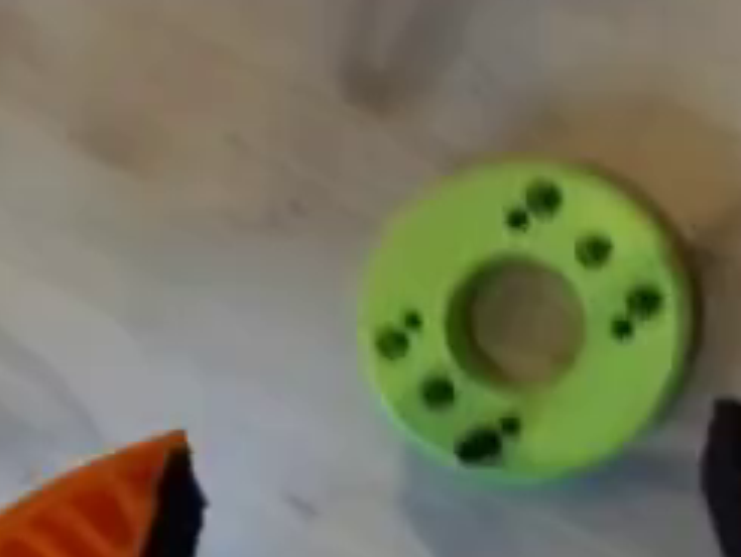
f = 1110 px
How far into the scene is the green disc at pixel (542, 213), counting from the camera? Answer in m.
0.298 m
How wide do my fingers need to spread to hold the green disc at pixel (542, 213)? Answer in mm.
91 mm
